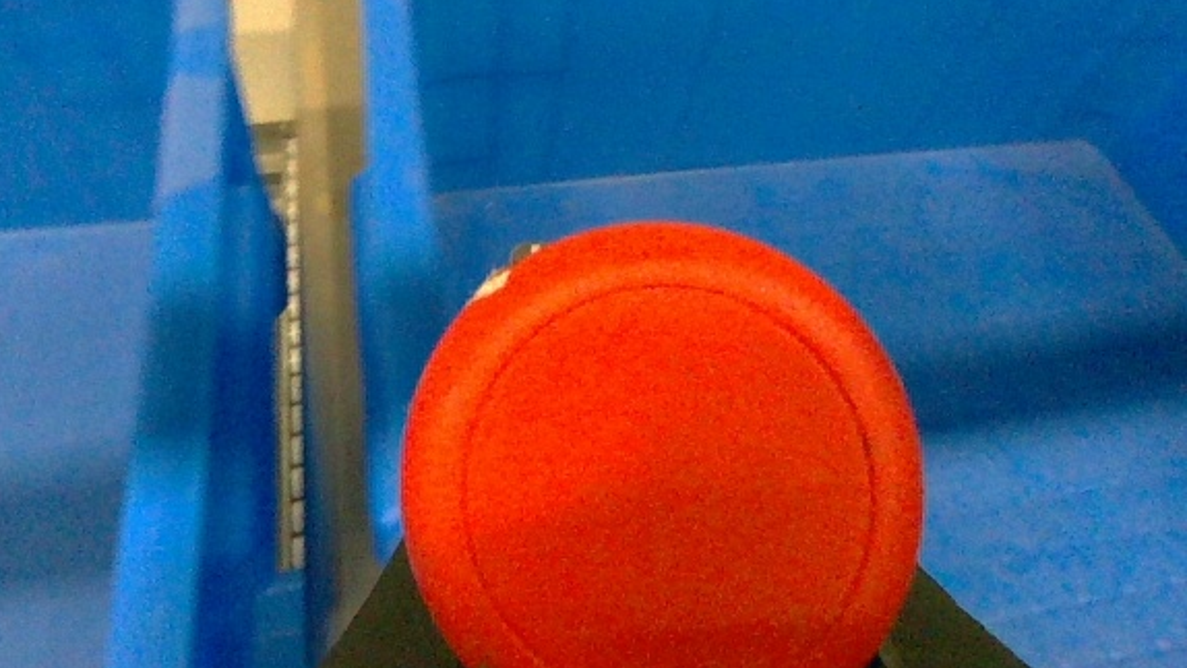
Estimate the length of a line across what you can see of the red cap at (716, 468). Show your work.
Actual size ≈ 4.1 cm
Opposite edges: (402, 468), (923, 468)
Apparent size = 923 − 402 = 521 px
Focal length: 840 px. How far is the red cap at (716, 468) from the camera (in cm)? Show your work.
Distance = focal length × actual size ÷ apparent size = 840 × 4.1 ÷ 521 = 6.6 cm
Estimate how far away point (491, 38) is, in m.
0.328
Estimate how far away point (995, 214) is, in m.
0.447
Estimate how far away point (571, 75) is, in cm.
35.4
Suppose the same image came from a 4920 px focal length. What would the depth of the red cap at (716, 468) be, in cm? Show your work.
Distance = focal length × actual size ÷ apparent size = 4920 × 4.1 ÷ 521 = 38.7 cm
